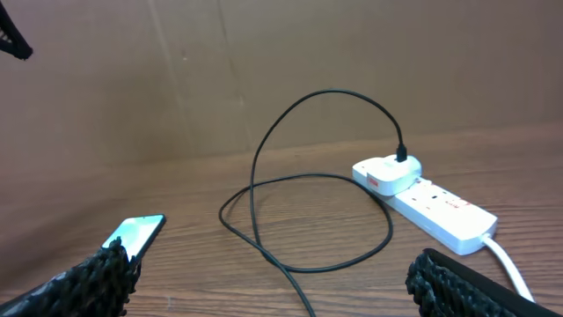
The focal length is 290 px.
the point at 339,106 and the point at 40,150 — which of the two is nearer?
the point at 339,106

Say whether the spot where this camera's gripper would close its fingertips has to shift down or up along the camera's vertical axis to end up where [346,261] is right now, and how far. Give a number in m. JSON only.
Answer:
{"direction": "down", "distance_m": 0.084}

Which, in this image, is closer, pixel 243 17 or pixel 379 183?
pixel 379 183

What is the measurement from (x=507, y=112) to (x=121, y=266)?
0.691 meters

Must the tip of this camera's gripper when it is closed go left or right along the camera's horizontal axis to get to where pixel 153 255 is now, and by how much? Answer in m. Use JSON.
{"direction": "left", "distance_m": 0.172}

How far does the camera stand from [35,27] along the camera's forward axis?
0.608 metres

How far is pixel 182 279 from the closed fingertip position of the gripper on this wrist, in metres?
0.294

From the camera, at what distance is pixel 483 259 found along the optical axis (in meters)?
0.295

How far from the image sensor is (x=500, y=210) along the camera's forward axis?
1.160ft

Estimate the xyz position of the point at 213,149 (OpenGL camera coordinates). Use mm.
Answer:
(-156, 19, -677)

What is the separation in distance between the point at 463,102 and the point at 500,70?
3.09 inches

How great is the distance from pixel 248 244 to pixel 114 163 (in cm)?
53.2

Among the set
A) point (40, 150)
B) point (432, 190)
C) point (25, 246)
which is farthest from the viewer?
point (40, 150)

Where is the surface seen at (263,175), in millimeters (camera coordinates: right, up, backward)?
(-30, -35, -547)

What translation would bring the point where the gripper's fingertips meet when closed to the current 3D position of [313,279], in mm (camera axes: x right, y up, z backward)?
(38, -98, -216)

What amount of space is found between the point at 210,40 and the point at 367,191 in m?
0.417

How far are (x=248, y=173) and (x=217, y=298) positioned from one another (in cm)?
28.1

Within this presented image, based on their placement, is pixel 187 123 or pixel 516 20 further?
pixel 187 123

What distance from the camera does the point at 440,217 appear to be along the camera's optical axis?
1.074ft

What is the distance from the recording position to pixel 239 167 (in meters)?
0.593

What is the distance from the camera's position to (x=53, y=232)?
486 mm

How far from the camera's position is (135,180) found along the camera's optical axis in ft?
2.056

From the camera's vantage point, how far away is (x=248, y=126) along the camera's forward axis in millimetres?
639

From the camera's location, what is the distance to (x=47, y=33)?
0.610 metres

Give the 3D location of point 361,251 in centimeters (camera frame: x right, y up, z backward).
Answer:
(9.7, -11.0, -33.4)

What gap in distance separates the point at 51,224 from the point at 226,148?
0.361 m

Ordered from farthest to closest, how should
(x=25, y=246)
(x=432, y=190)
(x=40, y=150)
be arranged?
1. (x=40, y=150)
2. (x=25, y=246)
3. (x=432, y=190)
